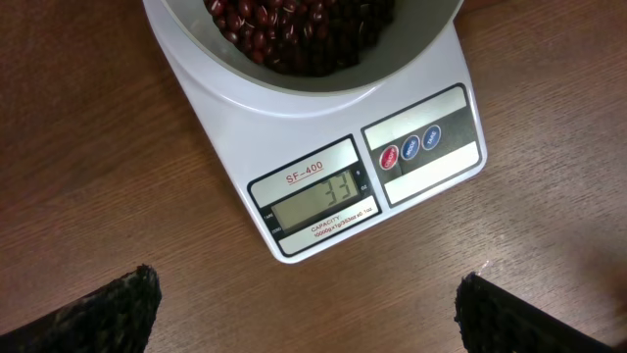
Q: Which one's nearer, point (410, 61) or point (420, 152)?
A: point (410, 61)
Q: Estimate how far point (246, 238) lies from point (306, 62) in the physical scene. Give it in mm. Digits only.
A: 120
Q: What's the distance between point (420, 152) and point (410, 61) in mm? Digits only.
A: 89
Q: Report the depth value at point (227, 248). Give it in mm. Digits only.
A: 211
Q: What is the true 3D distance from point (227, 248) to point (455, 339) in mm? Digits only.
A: 191
